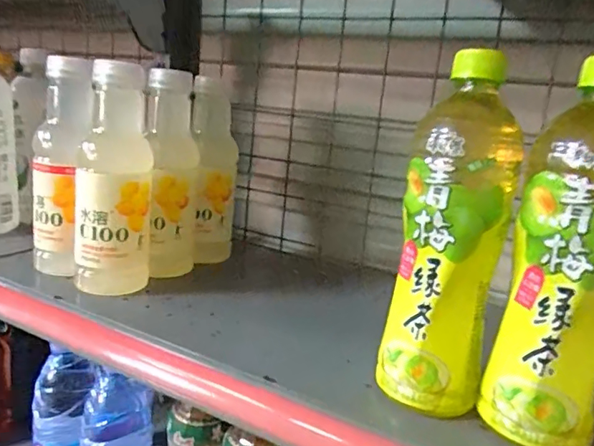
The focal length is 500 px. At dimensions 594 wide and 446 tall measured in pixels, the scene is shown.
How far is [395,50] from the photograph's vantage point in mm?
597

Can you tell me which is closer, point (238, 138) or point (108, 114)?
point (108, 114)

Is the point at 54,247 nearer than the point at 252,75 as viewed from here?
Yes

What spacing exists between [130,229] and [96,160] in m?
0.07

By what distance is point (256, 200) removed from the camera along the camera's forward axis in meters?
0.75

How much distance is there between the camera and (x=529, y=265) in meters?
0.28

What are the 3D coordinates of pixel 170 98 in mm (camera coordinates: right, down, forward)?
(-123, -121, 489)

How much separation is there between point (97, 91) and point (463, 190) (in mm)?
321

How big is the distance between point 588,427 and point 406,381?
0.10 m

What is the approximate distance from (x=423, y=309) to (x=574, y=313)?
0.264 ft

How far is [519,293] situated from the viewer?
0.29 m

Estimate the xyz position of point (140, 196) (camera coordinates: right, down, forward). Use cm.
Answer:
(-13.4, -2.3, 43.2)

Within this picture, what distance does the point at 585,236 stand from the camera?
0.842 feet

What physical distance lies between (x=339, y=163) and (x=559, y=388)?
1.440 ft

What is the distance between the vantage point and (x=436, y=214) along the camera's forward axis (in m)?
0.29

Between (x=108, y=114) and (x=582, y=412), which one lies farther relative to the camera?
(x=108, y=114)

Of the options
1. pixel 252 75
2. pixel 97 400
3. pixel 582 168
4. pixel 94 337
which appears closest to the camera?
pixel 582 168

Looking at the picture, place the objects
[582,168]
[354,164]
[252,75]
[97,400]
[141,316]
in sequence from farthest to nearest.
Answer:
1. [252,75]
2. [354,164]
3. [97,400]
4. [141,316]
5. [582,168]

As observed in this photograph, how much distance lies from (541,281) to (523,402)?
0.07 m

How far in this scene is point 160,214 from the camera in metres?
0.48

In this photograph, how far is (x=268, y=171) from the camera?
738 mm

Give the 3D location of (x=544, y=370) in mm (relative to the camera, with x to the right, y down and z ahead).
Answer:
(135, 81, 275)

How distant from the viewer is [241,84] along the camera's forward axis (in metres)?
0.75
